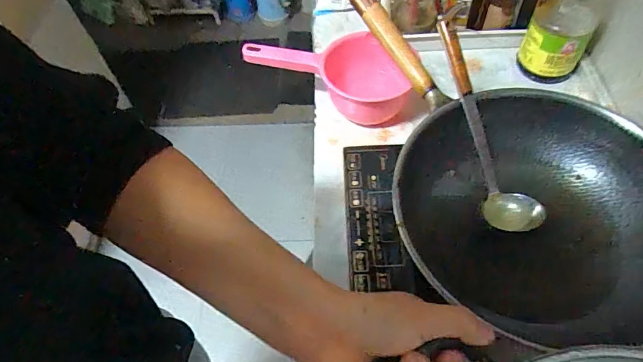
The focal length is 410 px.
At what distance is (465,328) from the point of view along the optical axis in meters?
0.238

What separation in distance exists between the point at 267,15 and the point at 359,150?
1.407 metres

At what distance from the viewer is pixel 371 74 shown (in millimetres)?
705

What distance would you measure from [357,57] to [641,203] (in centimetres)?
45.4

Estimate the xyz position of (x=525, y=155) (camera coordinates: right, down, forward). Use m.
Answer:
(0.272, -0.034, 0.531)

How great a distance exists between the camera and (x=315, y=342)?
0.737ft

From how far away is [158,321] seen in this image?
33.8 centimetres

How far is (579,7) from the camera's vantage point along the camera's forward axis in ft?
2.116

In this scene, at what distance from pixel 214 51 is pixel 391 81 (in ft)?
3.732

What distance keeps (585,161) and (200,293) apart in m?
0.492

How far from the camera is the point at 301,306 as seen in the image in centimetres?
23.3

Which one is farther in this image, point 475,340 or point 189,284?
point 189,284

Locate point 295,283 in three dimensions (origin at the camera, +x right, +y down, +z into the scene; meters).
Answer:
(-0.015, 0.062, 0.243)

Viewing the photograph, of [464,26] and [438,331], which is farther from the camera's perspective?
[464,26]

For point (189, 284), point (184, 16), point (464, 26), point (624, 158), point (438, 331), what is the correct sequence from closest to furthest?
1. point (438, 331)
2. point (189, 284)
3. point (624, 158)
4. point (464, 26)
5. point (184, 16)

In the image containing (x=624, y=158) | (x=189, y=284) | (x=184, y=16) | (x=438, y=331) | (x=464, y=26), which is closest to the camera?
(x=438, y=331)

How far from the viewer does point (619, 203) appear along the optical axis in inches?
19.16

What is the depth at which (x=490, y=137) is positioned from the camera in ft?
1.753

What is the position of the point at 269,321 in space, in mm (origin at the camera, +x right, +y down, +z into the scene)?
(-30, 82, 236)

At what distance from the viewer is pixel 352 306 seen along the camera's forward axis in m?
0.235

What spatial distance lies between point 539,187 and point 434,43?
342 mm

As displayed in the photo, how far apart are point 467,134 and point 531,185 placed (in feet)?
0.377

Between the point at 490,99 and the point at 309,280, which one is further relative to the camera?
the point at 490,99
